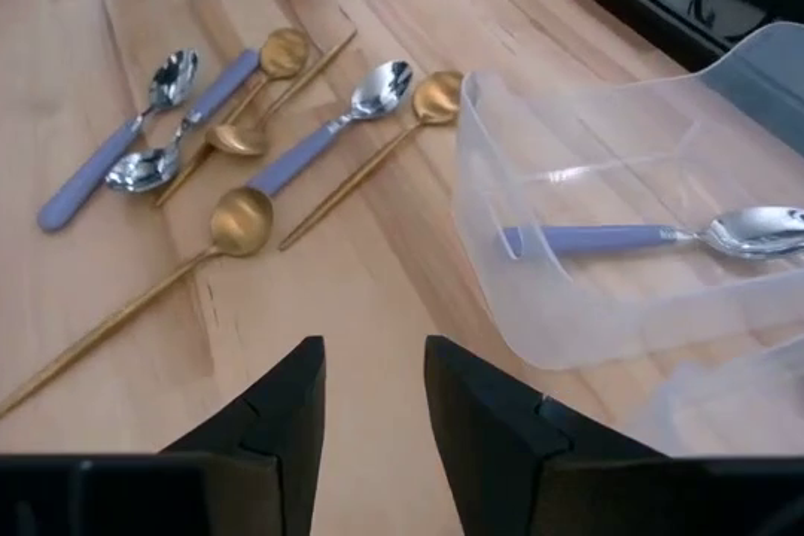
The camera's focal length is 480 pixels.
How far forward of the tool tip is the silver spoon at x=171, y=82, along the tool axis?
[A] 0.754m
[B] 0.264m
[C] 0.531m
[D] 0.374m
B
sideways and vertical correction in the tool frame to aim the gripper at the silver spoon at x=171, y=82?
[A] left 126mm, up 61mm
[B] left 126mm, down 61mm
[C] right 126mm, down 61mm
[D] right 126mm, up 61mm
A
